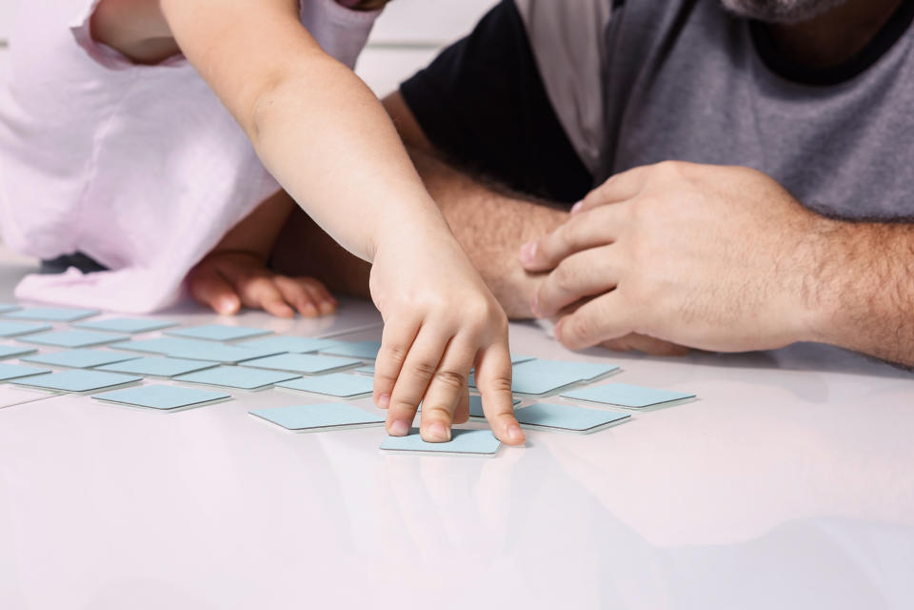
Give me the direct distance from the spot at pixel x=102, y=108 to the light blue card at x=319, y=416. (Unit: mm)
It's about 413 millimeters.

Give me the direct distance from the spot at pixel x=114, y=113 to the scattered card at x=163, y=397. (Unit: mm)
It's about 353 millimeters.

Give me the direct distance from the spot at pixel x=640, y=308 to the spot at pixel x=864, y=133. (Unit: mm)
It's about 294 millimeters.

